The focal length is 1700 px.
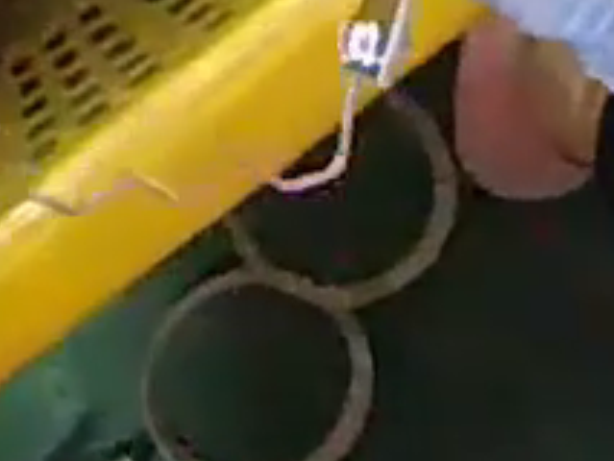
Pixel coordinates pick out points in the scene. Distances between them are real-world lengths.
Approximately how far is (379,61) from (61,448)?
1.977ft

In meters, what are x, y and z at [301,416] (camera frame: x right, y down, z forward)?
(-0.003, 0.093, 0.850)

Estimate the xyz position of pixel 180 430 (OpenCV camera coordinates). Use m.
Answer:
(-0.063, 0.099, 0.841)

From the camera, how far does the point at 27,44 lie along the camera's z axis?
2.541 ft

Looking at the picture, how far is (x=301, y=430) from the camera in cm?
85.0

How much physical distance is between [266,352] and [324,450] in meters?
0.058

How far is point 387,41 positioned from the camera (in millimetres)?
254

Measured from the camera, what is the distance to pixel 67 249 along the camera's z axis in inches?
16.63

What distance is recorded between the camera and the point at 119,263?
426 mm

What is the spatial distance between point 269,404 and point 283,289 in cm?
5.9

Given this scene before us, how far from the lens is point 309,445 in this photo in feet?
2.789

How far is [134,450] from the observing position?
2.748ft

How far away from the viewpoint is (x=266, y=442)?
84.9 centimetres

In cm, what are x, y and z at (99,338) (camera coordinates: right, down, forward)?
(-10.1, 5.3, 82.5)

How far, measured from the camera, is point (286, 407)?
849 mm
